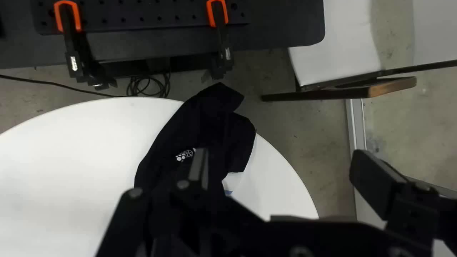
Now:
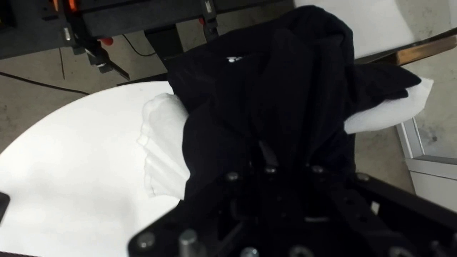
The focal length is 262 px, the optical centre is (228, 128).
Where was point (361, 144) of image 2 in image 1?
[318, 149]
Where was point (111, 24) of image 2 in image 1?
[118, 49]
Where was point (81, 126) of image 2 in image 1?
[61, 135]
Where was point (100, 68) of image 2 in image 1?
[96, 87]
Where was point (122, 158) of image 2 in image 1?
[106, 172]
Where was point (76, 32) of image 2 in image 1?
[82, 60]
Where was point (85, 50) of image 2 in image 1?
[88, 77]
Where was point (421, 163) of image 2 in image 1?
hidden
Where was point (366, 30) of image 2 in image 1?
[343, 54]
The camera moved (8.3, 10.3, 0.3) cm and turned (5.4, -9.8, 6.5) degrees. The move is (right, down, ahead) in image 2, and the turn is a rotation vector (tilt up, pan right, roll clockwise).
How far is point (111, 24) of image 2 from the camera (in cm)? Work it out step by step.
Same point in image 1: (118, 49)
Lens distortion: small
With the camera's turn undone = (118, 49) rotated by (-5.4, 9.8, -6.5) degrees = (163, 88)
Parallax in y = 88 − 24 = 64 px
Pixels from centre = 88 − 128 = -40 px
Depth = (focal length × move down − pixels from centre × move ahead) ÷ parallax = (262 × 10.3 − (-40) × 0.3) ÷ 64 = (2698.6 − (-12)) ÷ 64 = 2710.6 ÷ 64 = 42.4 cm
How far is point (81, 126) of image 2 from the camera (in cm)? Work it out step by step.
Same point in image 1: (61, 135)
Lens distortion: small
With the camera's turn undone = (61, 135) rotated by (-5.4, 9.8, -6.5) degrees = (120, 173)
Parallax in y = 173 − 126 = 47 px
Pixels from centre = 173 − 128 = 45 px
Depth = (focal length × move down − pixels from centre × move ahead) ÷ parallax = (262 × 10.3 − 45 × 0.3) ÷ 47 = (2698.6 − 13.5) ÷ 47 = 2685.1 ÷ 47 = 57.1 cm
